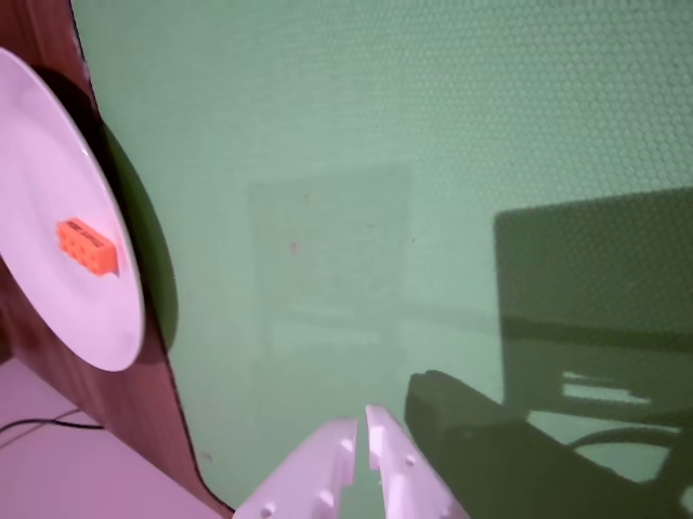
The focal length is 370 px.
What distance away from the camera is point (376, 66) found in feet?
0.320

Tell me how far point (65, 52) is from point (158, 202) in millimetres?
84

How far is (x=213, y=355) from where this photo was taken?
201 millimetres

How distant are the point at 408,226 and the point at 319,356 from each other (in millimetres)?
68

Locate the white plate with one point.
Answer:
[54, 142]

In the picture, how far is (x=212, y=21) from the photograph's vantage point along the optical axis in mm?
122

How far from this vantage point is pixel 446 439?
0.129 metres

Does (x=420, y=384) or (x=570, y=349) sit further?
(x=420, y=384)

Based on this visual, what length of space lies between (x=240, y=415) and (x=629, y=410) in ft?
0.567

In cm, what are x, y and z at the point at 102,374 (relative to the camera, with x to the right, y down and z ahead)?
(-18.8, 8.0, 33.1)

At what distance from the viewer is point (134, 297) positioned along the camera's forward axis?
18.7 centimetres

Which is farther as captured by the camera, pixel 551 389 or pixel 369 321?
pixel 369 321

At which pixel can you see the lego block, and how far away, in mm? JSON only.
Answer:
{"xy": [87, 245], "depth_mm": 199}

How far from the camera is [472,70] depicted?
85 mm

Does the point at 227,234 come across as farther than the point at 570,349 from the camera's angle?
Yes

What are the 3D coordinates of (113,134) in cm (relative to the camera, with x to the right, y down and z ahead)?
(-9.6, -7.1, 17.9)

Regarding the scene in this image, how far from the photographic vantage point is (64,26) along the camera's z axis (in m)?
0.170

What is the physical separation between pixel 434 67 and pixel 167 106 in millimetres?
107

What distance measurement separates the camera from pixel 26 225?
270 mm
